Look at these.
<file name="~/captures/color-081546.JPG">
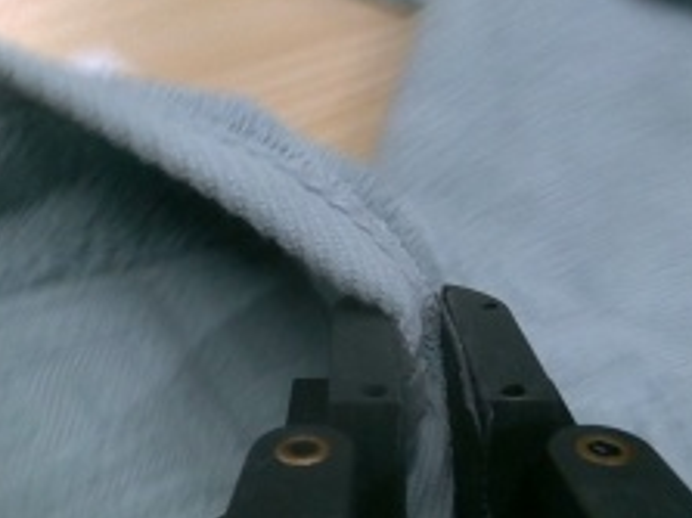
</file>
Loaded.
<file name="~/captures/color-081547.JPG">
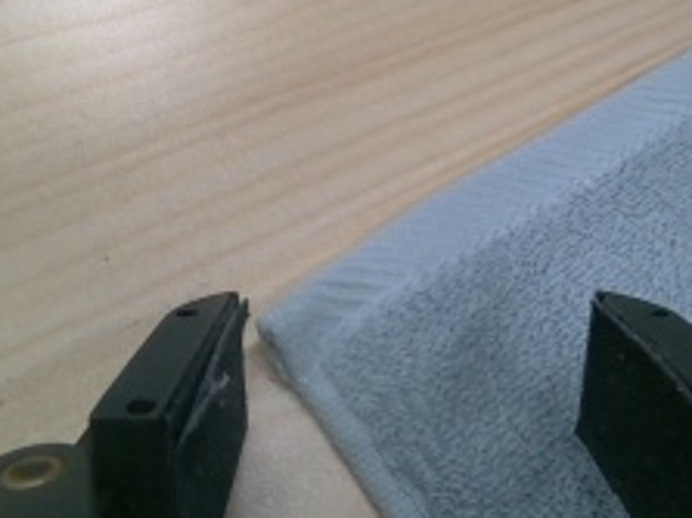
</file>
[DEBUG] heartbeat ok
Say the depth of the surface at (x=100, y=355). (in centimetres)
11.2
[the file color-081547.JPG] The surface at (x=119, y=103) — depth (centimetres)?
14.1
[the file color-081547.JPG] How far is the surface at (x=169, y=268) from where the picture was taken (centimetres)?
12.2
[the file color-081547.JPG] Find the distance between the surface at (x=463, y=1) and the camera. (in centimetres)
17.7
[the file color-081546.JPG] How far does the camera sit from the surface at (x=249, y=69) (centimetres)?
19.3
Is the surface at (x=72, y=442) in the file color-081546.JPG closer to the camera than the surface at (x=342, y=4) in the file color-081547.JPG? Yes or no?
Yes
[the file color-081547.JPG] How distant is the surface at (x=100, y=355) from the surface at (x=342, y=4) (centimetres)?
10.5
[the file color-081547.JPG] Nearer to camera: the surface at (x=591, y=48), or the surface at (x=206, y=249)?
surface at (x=206, y=249)
